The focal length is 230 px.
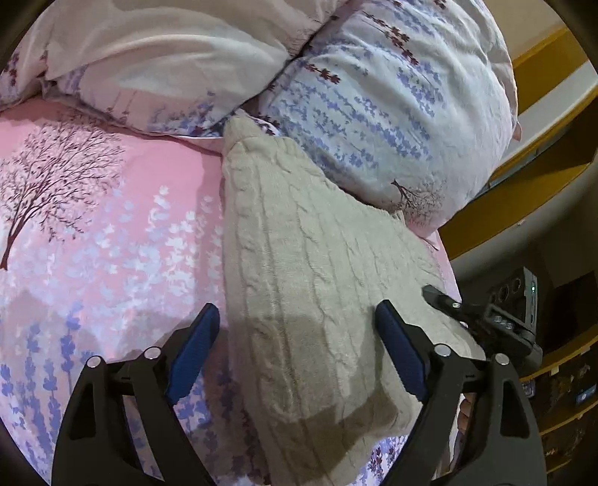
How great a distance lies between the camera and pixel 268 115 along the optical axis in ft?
0.602

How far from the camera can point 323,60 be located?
153mm

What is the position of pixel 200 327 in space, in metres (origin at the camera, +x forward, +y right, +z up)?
(0.089, -0.042, -0.037)

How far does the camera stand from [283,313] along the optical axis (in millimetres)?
105

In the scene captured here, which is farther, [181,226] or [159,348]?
[181,226]

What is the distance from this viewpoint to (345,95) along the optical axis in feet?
0.549

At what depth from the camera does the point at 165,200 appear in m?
0.126

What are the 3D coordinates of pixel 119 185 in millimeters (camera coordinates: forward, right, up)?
(105, -109, 35)

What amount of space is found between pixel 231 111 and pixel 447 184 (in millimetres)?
272

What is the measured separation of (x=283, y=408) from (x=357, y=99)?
0.227 metres

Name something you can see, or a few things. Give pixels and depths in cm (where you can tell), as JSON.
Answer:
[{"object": "duvet", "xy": [374, 112], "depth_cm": 18.0}, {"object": "beige cable-knit garment", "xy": [310, 299]}, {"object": "pink floral bed sheet", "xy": [112, 232], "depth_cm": 9.4}]

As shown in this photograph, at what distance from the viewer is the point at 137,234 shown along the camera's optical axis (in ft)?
0.341

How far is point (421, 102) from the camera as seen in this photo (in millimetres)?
172

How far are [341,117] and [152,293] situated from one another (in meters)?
0.193

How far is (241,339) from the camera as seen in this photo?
0.106 m

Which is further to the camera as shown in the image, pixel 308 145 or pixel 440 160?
pixel 440 160

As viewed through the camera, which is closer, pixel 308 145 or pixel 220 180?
pixel 220 180

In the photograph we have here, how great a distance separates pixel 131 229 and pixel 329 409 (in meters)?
0.135
